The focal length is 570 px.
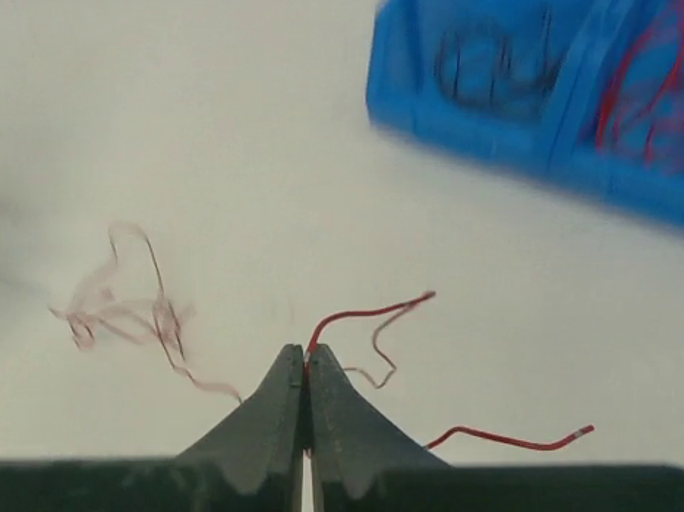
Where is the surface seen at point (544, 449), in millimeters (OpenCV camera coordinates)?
(131, 126, 370)

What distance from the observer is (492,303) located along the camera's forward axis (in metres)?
0.424

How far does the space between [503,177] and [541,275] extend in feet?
0.299

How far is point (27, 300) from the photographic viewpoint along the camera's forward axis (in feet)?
1.672

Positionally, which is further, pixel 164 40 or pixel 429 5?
pixel 164 40

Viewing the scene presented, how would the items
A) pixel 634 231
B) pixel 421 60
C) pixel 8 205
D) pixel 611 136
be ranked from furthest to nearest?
pixel 8 205, pixel 421 60, pixel 611 136, pixel 634 231

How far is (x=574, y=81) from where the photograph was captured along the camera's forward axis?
0.382 m

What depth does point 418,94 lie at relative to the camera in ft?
1.711

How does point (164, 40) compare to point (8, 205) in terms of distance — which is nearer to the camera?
point (8, 205)

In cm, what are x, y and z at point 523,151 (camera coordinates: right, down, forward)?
(13.2, -7.6, 42.8)

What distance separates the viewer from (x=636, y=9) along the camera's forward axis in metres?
0.422

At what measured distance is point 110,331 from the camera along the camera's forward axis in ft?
1.562

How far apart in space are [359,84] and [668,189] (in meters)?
0.283

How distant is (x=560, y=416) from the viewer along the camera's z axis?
1.242ft

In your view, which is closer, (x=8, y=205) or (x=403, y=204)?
(x=403, y=204)

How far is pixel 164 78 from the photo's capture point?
2.000 ft

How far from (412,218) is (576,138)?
0.133 m

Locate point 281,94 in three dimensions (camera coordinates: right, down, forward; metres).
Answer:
(-0.059, -0.157, 0.564)

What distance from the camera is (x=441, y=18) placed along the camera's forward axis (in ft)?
1.684

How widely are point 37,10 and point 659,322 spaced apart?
0.771 meters

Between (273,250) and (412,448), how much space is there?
0.407 metres

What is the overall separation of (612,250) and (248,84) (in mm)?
370

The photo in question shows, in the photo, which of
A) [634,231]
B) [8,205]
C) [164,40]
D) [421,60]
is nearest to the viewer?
[634,231]
